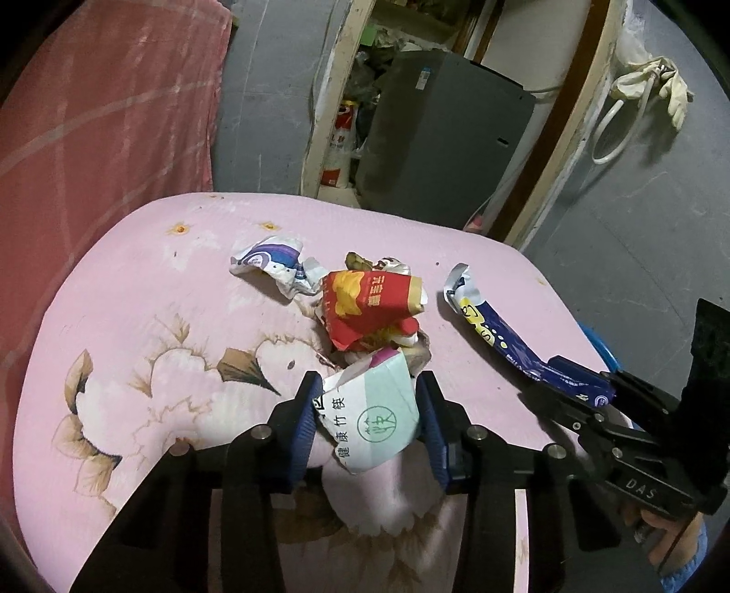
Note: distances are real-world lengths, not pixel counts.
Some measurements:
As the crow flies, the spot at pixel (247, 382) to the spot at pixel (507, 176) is 1295 mm.
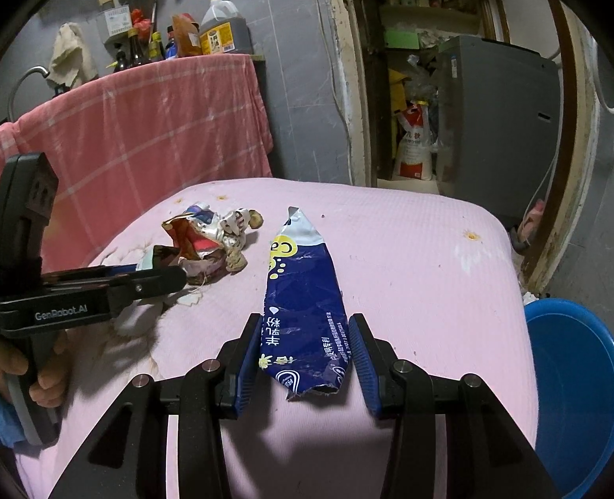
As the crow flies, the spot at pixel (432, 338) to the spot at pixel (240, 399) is 96 mm.
